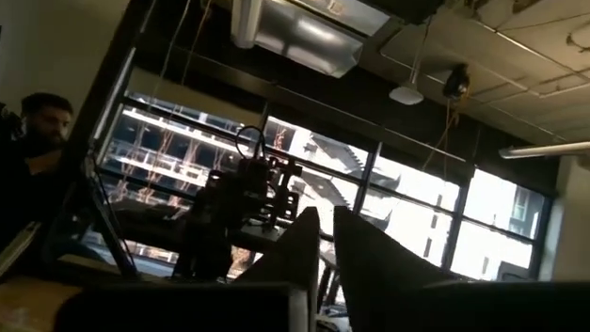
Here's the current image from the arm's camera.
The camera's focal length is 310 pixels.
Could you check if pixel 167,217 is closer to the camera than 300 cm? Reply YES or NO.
YES.
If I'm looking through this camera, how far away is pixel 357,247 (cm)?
Roughly 7.6 cm.
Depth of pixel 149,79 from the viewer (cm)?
Roughly 350.6 cm.
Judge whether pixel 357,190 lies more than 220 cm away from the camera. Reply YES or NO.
YES.
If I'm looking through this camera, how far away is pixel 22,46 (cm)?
Roughly 277.1 cm.
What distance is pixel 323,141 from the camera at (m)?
Roughly 3.957 m.
